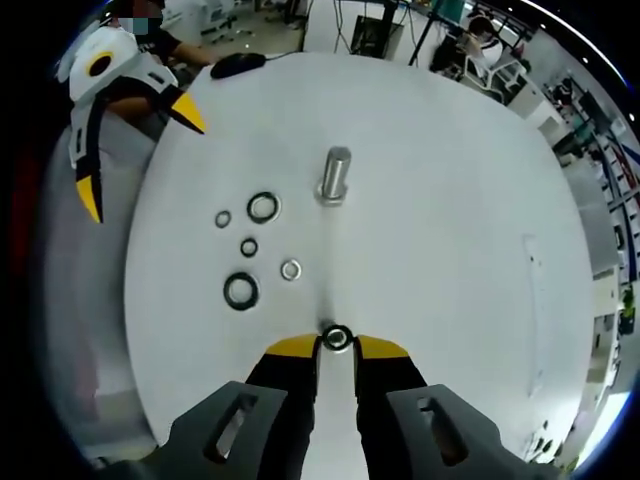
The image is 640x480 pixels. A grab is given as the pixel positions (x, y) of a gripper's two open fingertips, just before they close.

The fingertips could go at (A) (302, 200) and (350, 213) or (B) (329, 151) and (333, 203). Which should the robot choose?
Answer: B

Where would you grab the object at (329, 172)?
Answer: [[311, 172], [356, 183]]

